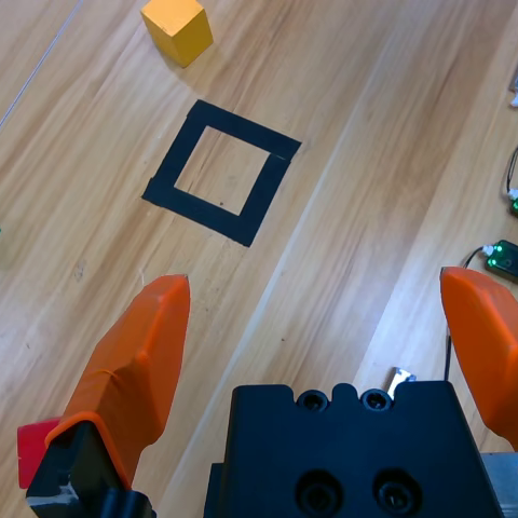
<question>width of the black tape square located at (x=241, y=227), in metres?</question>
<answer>0.100 m.</answer>
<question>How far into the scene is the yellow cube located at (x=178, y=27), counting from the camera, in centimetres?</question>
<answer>34.6 cm.</answer>
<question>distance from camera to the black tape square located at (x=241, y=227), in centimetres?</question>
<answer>35.0 cm.</answer>
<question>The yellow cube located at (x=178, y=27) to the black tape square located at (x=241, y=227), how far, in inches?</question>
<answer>6.8 in.</answer>
